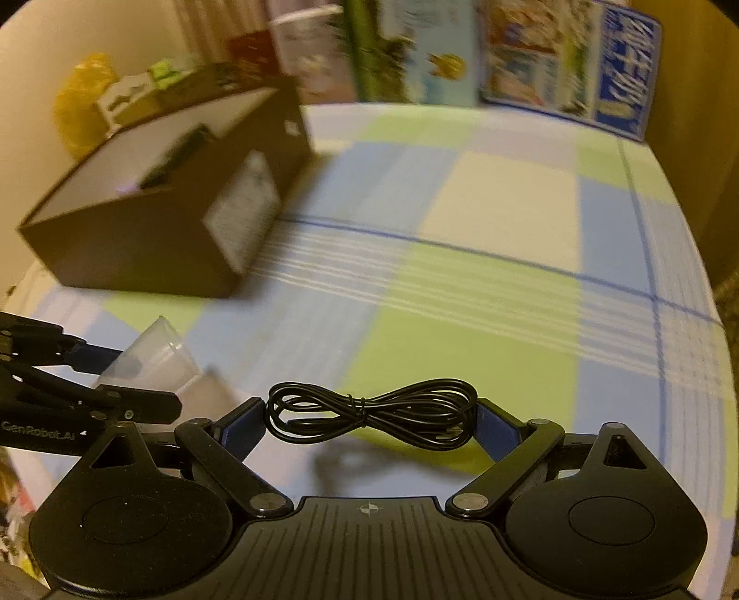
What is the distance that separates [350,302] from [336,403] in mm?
133

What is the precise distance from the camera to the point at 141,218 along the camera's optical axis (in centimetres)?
20.9

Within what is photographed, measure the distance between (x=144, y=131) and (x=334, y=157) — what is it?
12.28 inches

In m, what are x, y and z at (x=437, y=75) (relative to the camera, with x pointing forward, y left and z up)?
(0.423, -0.105, 0.374)

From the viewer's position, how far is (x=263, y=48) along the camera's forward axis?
0.463 m

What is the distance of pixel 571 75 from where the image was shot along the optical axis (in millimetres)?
351

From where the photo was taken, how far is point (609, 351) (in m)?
0.201

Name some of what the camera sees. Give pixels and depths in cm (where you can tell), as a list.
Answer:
- brown open box (138,249): 24.1 cm
- yellow bag (83,96)
- cup (160,353): 17.8 cm

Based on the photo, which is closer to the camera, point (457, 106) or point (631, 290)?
point (631, 290)

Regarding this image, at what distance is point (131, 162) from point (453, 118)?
0.523 m

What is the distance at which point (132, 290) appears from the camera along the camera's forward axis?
11.94 inches

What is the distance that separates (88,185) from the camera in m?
0.364

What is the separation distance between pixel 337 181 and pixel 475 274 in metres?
0.197

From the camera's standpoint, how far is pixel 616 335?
0.679 feet

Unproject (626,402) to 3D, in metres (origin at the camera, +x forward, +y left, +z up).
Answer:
(0.177, -0.171, -0.054)

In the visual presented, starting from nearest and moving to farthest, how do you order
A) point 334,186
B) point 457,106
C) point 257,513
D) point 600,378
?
point 257,513
point 600,378
point 334,186
point 457,106

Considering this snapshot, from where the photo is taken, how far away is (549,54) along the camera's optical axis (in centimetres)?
34.2

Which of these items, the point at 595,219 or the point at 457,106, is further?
the point at 457,106
